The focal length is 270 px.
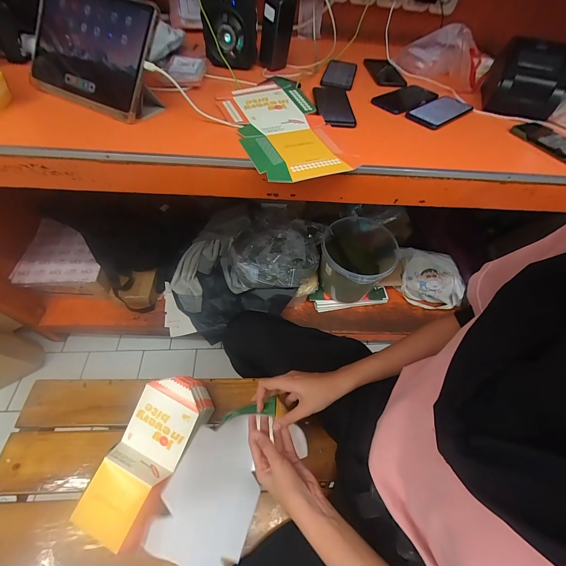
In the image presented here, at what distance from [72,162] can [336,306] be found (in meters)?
0.864

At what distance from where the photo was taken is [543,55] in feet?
1.818

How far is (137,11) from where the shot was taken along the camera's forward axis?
0.431 meters

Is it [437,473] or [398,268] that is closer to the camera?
[437,473]

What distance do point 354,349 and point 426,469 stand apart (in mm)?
349

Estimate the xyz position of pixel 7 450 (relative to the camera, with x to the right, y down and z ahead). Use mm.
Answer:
(-499, 303, 480)

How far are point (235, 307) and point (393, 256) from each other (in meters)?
0.645

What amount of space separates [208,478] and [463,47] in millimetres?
983

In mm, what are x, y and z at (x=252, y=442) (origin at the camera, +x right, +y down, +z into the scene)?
(-44, 231, 386)

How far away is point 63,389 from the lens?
0.539m

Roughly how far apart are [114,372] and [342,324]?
2.921ft

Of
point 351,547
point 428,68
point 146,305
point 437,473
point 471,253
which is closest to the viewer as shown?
point 437,473

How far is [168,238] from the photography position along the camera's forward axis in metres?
0.986

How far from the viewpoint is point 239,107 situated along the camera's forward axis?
521 mm

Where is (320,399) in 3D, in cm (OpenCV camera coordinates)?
(5.4, 16.7, 38.1)

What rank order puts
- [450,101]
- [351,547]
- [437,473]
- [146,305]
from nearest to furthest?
1. [437,473]
2. [351,547]
3. [450,101]
4. [146,305]

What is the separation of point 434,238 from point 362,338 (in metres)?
0.549

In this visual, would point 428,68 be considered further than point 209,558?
Yes

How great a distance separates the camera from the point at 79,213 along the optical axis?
84.3 cm

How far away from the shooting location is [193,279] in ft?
3.281

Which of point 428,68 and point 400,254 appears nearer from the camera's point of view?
point 428,68

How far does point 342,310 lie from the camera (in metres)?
1.031

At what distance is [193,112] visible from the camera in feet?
1.573
